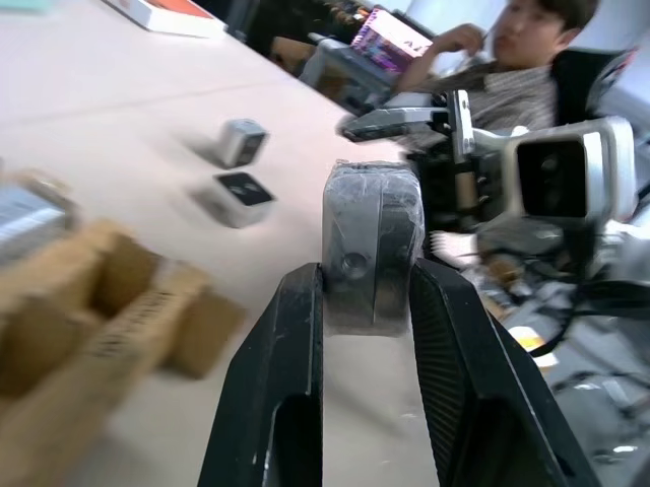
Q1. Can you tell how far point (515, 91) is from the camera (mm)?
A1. About 903 mm.

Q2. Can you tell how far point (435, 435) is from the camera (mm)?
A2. About 74 mm.

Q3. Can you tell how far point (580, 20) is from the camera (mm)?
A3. About 858 mm.

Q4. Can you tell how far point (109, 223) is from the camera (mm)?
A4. About 193 mm.

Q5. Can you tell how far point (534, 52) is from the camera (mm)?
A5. About 894 mm.

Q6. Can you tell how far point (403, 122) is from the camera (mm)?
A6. About 187 mm.

